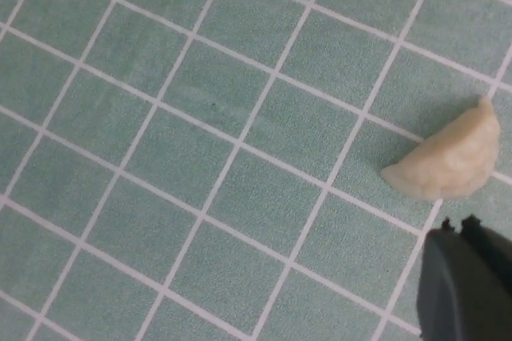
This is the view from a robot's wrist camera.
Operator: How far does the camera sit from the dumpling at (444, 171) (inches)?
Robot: 9.8 inches.
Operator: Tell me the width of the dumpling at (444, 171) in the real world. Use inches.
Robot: 1.2 inches.
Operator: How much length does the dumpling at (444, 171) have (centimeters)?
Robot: 4.8 centimeters.
